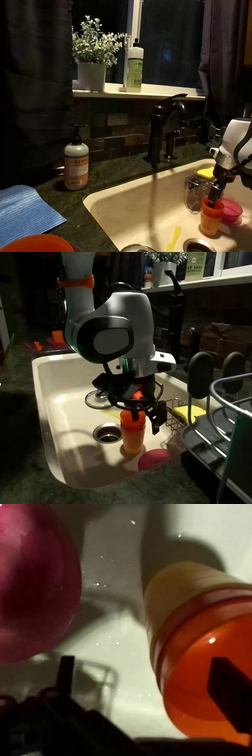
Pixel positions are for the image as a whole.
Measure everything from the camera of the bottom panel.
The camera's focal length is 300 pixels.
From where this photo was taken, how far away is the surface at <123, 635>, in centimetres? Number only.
26.1
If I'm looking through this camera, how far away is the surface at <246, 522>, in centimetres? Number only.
23.3
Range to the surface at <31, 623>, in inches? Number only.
9.2
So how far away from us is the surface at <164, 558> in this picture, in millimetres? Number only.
237
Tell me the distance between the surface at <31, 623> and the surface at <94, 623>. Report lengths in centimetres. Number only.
5.1
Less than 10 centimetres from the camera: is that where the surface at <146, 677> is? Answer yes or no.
no
